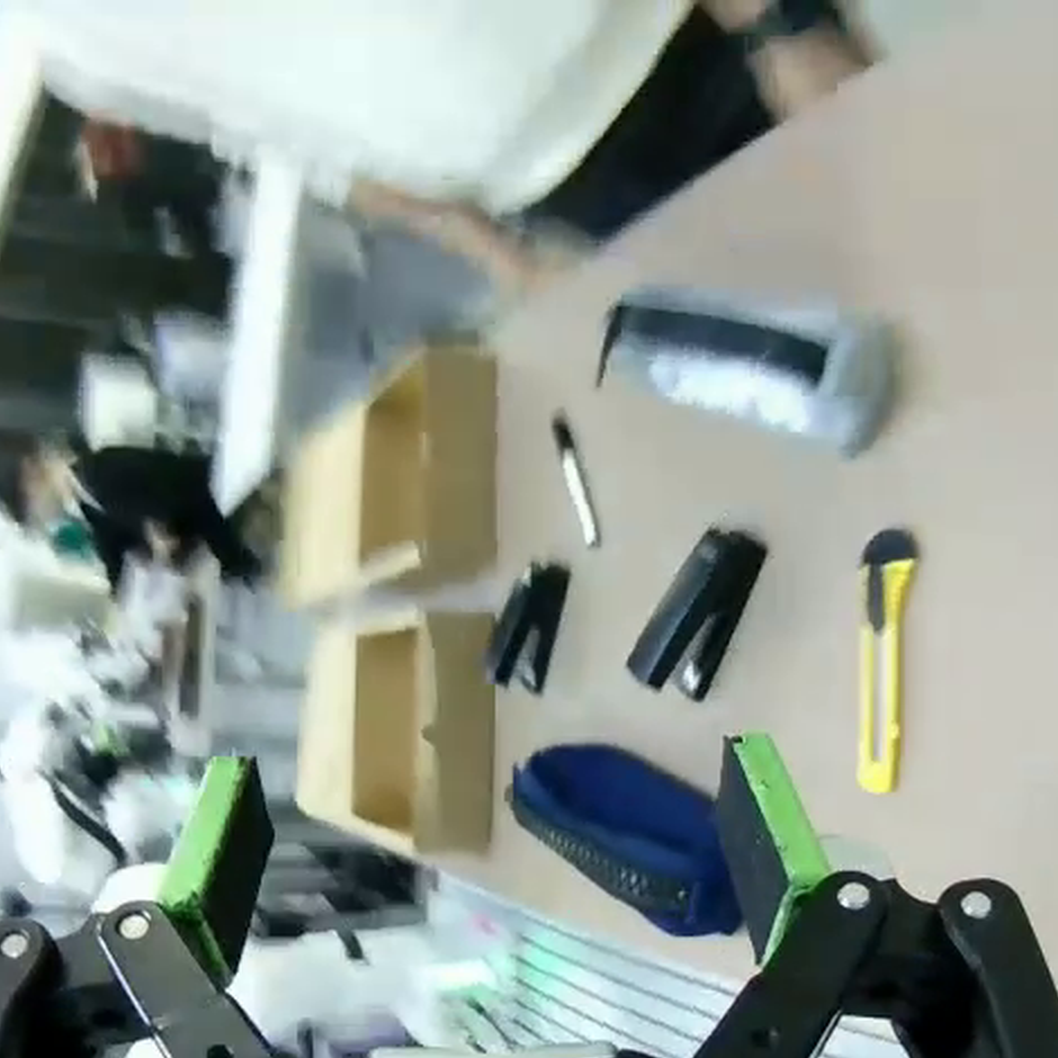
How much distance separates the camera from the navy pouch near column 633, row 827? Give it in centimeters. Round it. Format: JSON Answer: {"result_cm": 52}
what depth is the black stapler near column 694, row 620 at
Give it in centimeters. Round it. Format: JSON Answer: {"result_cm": 52}
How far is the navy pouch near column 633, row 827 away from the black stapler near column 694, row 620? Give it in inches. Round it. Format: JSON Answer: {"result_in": 6}
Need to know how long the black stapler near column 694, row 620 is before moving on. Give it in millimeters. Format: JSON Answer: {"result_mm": 116}
